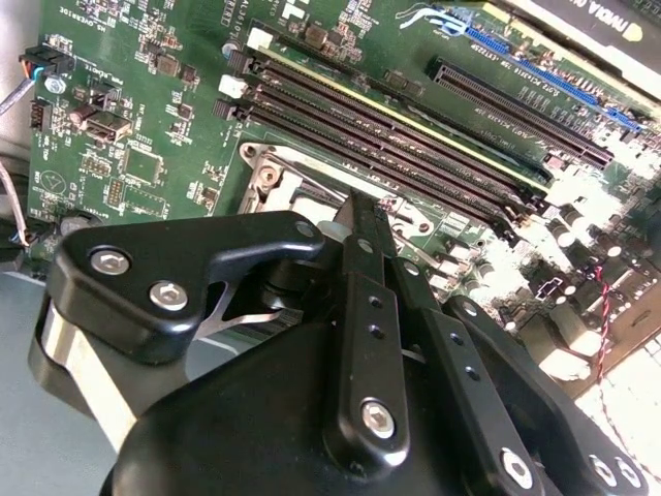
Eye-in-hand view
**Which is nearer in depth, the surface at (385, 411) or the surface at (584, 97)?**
Closer: the surface at (385, 411)

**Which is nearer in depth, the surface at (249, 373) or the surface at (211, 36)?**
Closer: the surface at (249, 373)

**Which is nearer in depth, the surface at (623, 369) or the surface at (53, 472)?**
Closer: the surface at (53, 472)

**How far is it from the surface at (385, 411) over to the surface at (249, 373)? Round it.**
Looks like 0.02 metres.

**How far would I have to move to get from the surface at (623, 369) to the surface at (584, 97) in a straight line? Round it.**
It comes to 0.14 metres.

